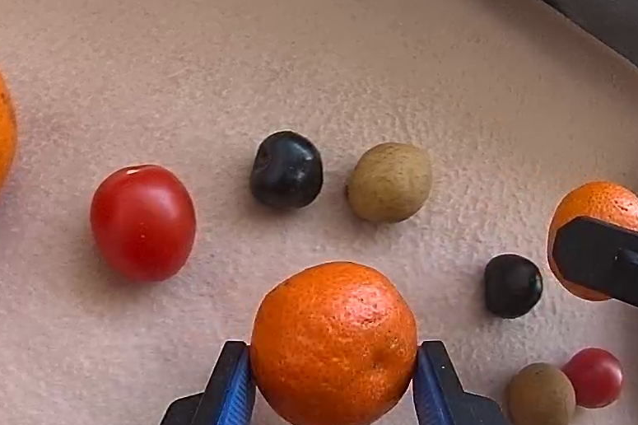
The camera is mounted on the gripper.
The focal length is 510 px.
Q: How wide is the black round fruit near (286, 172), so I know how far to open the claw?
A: Roughly 22 millimetres.
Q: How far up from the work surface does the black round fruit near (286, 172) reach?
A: I'd say 16 millimetres.
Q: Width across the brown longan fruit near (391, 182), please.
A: roughly 29 millimetres
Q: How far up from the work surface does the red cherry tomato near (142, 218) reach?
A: It stands 24 millimetres high.
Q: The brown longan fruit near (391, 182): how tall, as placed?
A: It stands 21 millimetres high.
